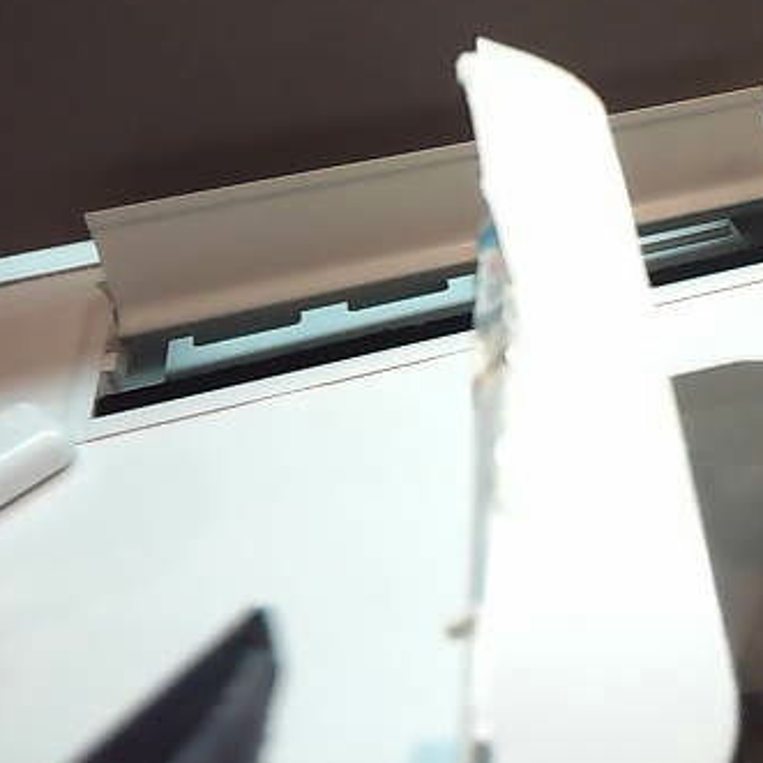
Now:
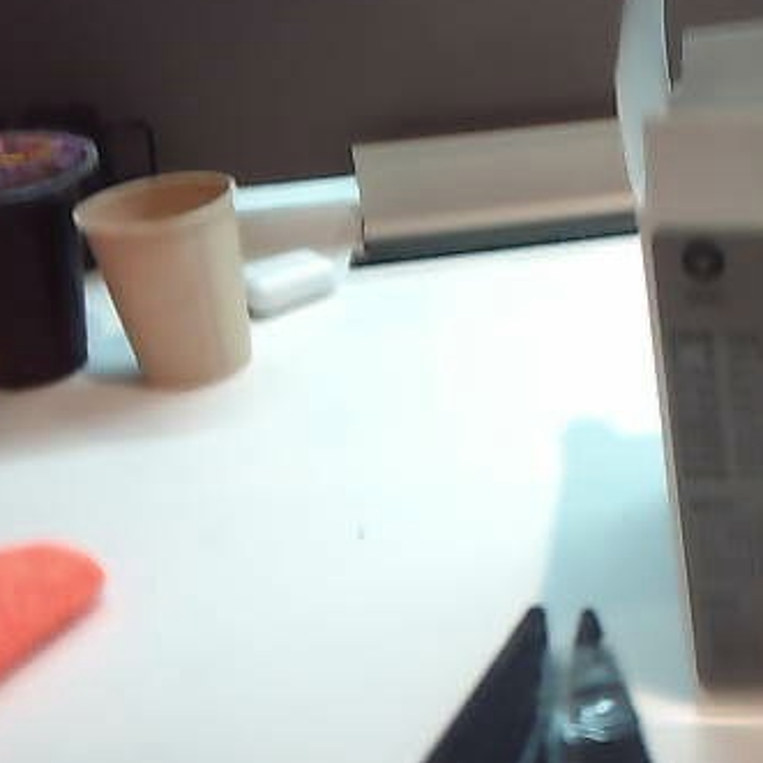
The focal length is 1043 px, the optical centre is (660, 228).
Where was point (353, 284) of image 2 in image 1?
[98, 444]
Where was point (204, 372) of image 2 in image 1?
out of view
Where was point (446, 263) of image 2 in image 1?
[232, 391]
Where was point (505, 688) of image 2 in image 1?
on the gripper
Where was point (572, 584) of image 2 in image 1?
out of view
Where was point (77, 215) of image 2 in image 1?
out of view
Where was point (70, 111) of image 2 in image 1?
out of view
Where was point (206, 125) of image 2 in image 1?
out of view
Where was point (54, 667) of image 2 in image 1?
out of view
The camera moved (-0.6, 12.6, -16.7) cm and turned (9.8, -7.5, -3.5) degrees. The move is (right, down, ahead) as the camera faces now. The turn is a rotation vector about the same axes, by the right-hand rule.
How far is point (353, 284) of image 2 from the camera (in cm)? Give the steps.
Match in image 1: (98, 444)
Lens distortion: small
Corrected for the turn = (98, 444) rotated by (-9.8, 7.5, 3.5) degrees = (225, 588)
Shift in y = 588 - 284 = 304 px
Pixels from centre = 588 - 228 = 360 px
Depth = (focal length × move down - pixels from centre × move ahead) / shift = (1043 × 12.6 - 360 × (-16.7)) / 304 = (13141.8 - (-6012)) / 304 = 19153.8 / 304 = 63.0 cm
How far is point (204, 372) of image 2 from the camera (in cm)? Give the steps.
Match in image 1: out of view, so can't triangulate
Depth ≈ 52.6 cm
